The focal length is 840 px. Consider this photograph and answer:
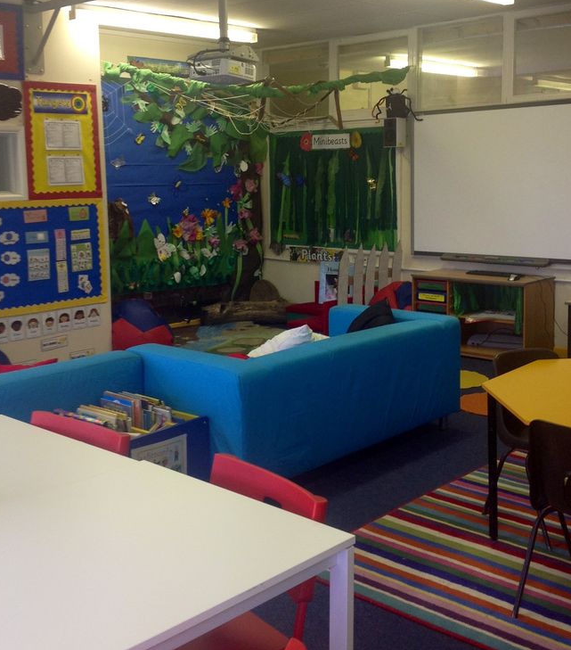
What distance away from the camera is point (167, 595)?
160cm

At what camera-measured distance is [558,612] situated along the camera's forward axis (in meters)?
3.05

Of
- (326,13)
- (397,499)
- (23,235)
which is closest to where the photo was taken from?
(397,499)

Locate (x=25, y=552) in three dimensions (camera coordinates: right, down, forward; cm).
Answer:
(-56, 49, 179)

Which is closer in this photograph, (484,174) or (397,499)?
(397,499)

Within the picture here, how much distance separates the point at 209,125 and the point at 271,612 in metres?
5.87

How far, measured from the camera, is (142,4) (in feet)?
21.5

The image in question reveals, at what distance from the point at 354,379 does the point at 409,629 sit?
1618 mm

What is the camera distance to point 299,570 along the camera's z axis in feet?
5.64

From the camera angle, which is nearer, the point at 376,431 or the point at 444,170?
the point at 376,431

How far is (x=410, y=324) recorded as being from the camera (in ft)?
15.9

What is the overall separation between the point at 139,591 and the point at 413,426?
11.2 ft

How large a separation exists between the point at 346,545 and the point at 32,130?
4771 millimetres

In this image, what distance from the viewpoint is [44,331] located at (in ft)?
20.0

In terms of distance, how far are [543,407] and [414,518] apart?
0.98 metres

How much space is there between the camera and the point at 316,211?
8.57m

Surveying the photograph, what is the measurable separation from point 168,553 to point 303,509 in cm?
42

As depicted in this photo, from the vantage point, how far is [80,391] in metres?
3.85

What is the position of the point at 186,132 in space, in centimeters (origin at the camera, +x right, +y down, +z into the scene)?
(-93, -180, 791)

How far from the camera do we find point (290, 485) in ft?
7.04

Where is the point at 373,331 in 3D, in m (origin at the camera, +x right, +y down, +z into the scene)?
(0.49, 0.03, 4.64)

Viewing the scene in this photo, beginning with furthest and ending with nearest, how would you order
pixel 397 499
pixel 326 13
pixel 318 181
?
1. pixel 318 181
2. pixel 326 13
3. pixel 397 499

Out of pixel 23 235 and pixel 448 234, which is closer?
pixel 23 235
